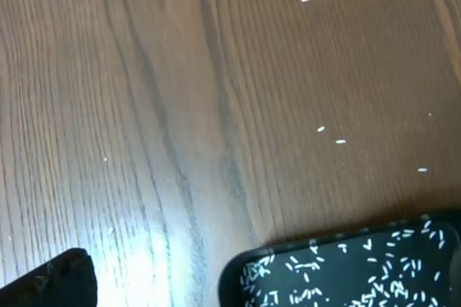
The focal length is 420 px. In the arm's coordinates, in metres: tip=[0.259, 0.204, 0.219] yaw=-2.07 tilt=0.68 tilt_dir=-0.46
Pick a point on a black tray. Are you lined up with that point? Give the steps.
Black tray: pixel (339, 272)
Spot straight below the gripper: (276, 230)
Error right in the image: about 0.047 m
Error up in the image: about -0.030 m
Image right, in the arm's axes = (cos(yaw), sin(yaw)) = (cos(-2.07), sin(-2.07)) = (-0.479, -0.878)
Image up, in the arm's axes = (-sin(yaw), cos(yaw)) = (0.878, -0.479)
Move = error right * image right + error up * image up = 0.047 * (-0.479, -0.878) + (-0.030) * (0.878, -0.479) = (-0.049, -0.027) m
Goal = tip + move = (0.259, 0.204) + (-0.049, -0.027) = (0.210, 0.177) m
Length of the move = sqrt((-0.049)^2 + (-0.027)^2) = 0.056 m
Lined up (within 0.02 m)? 0.056 >= 0.02, so no
